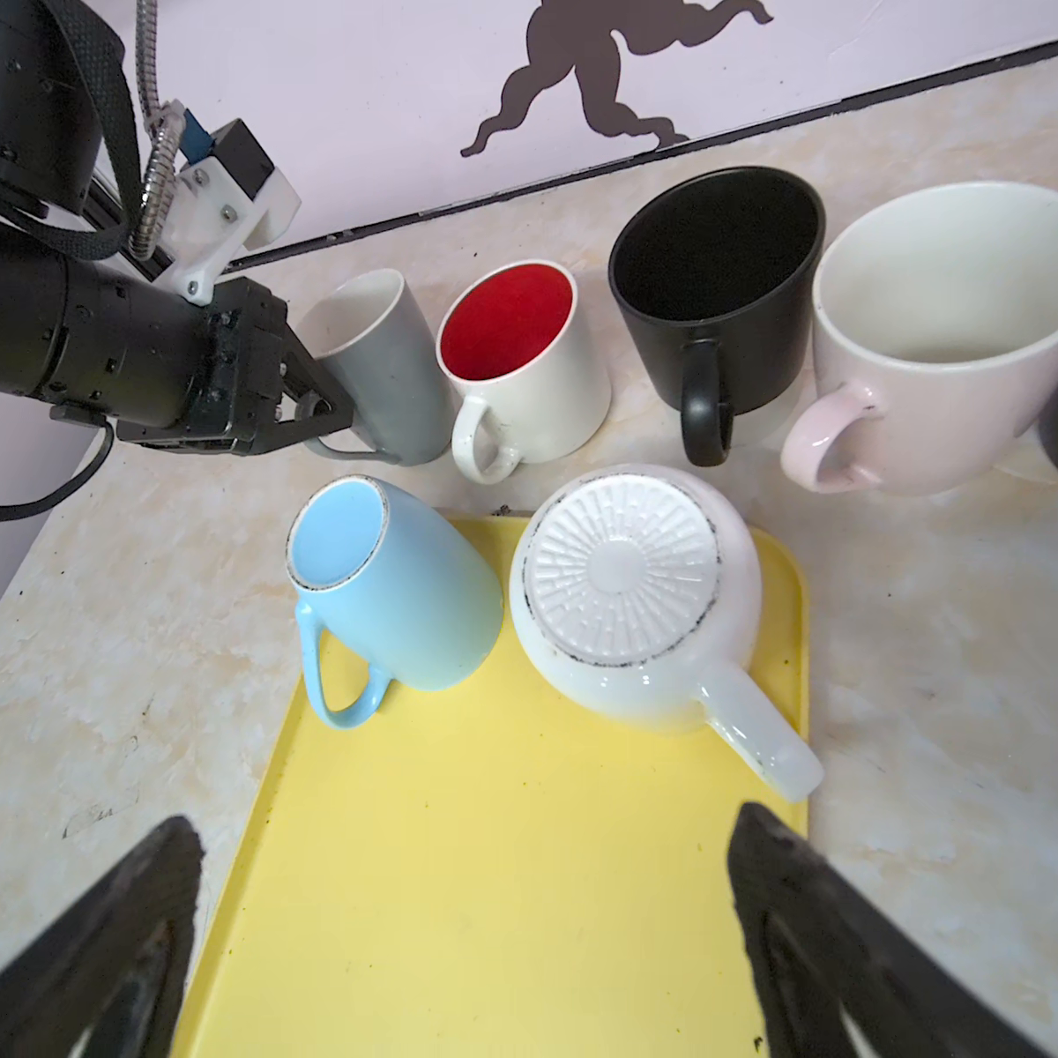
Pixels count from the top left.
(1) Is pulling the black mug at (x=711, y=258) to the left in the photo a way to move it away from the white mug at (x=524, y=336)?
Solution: no
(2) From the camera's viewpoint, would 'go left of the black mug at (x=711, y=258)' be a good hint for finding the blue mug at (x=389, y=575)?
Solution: yes
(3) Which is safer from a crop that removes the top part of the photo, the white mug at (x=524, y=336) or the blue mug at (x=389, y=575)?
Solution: the blue mug
